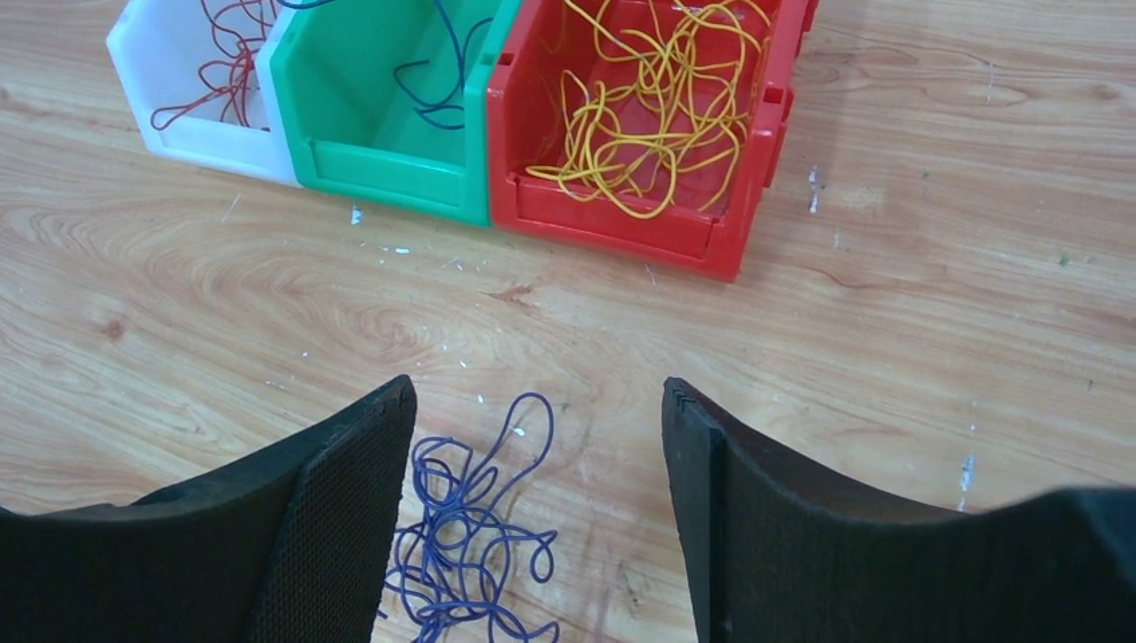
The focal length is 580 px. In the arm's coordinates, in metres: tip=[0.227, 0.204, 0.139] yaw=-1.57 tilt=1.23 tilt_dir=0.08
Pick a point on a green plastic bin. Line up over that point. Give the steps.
Green plastic bin: pixel (373, 154)
Where the gripper would land: (613, 454)
Offset right in the picture ≈ -0.111 m
Offset up in the picture ≈ 0.147 m
Picture right, in the arm's axes = (cos(yaw), sin(yaw)) = (cos(-1.57), sin(-1.57)) = (0.001, -1.000)
Picture up, in the arm's axes = (-sin(yaw), cos(yaw)) = (1.000, 0.001)
Move = offset right × picture right + offset up × picture up = -0.111 × (0.001, -1.000) + 0.147 × (1.000, 0.001) = (0.147, 0.111) m
Target = tip + move = (0.227, 0.204) + (0.147, 0.111) = (0.374, 0.315) m
Length of the move = √(0.147² + 0.111²) = 0.184 m
Lined up already (within 0.02 m)? 0.184 ≥ 0.02, so no
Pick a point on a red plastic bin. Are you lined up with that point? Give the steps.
Red plastic bin: pixel (691, 240)
Where the gripper would land: (613, 454)
Offset right in the picture ≈ 0.043 m
Offset up in the picture ≈ 0.085 m
Picture right, in the arm's axes = (cos(yaw), sin(yaw)) = (cos(-1.57), sin(-1.57)) = (0.001, -1.000)
Picture up, in the arm's axes = (-sin(yaw), cos(yaw)) = (1.000, 0.001)
Move = offset right × picture right + offset up × picture up = 0.043 × (0.001, -1.000) + 0.085 × (1.000, 0.001) = (0.085, -0.043) m
Target = tip + move = (0.227, 0.204) + (0.085, -0.043) = (0.312, 0.161) m
Length of the move = √(0.085² + (-0.043)²) = 0.095 m
Lined up (within 0.02 m)? 0.095 ≥ 0.02, so no
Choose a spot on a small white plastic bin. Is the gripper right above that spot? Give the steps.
Small white plastic bin: pixel (160, 39)
Where the gripper would land: (613, 454)
Offset right in the picture ≈ -0.249 m
Offset up in the picture ≈ 0.236 m
Picture right, in the arm's axes = (cos(yaw), sin(yaw)) = (cos(-1.57), sin(-1.57)) = (0.001, -1.000)
Picture up, in the arm's axes = (-sin(yaw), cos(yaw)) = (1.000, 0.001)
Move = offset right × picture right + offset up × picture up = -0.249 × (0.001, -1.000) + 0.236 × (1.000, 0.001) = (0.236, 0.249) m
Target = tip + move = (0.227, 0.204) + (0.236, 0.249) = (0.463, 0.453) m
Length of the move = √(0.236² + 0.249²) = 0.343 m
Lined up (within 0.02 m)? 0.343 ≥ 0.02, so no
